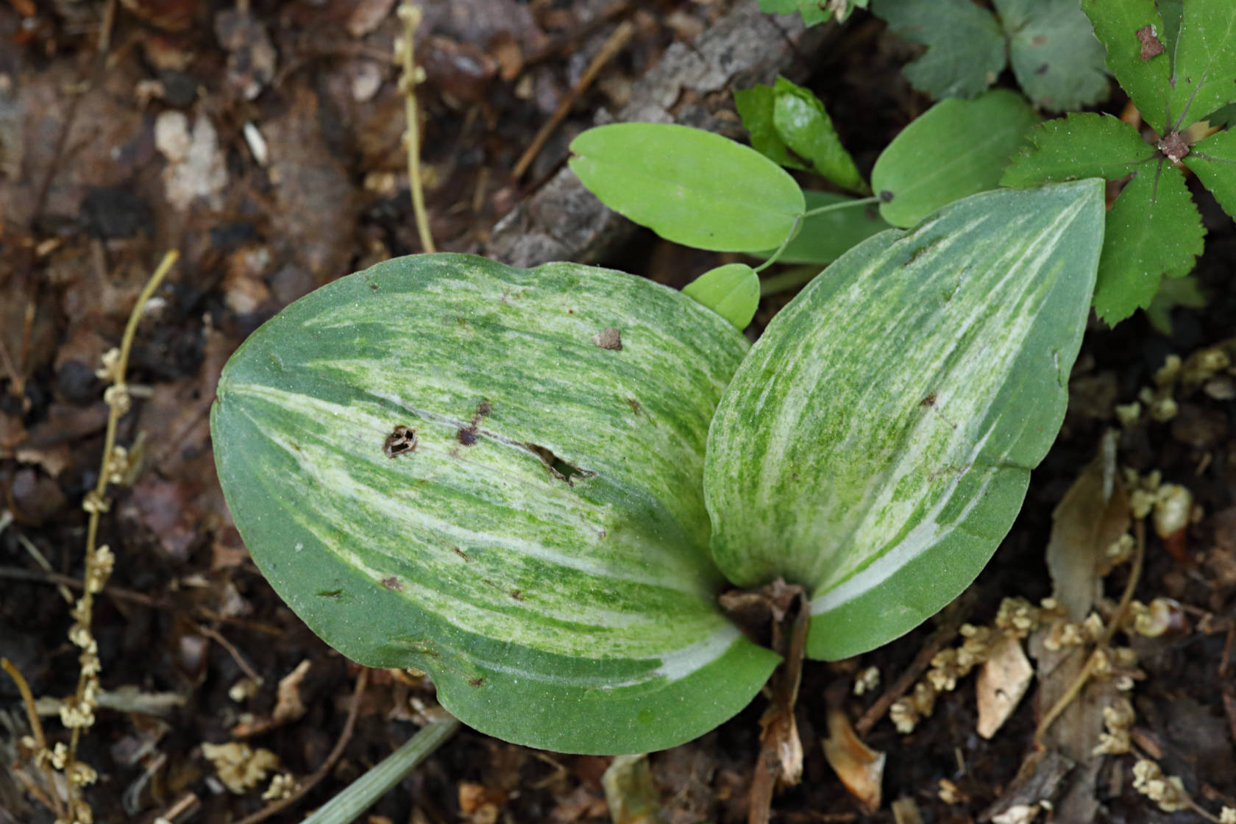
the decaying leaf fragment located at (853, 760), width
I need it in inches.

0.4 inches or so.

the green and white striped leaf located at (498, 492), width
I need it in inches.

2.8 inches or so.

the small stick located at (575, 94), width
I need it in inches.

0.1 inches or so.

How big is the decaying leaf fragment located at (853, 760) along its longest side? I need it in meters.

Best guess, 0.020 meters.

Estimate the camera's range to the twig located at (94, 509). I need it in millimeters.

Its depth is about 222 millimeters.

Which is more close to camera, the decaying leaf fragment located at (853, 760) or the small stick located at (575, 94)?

Should be the decaying leaf fragment.

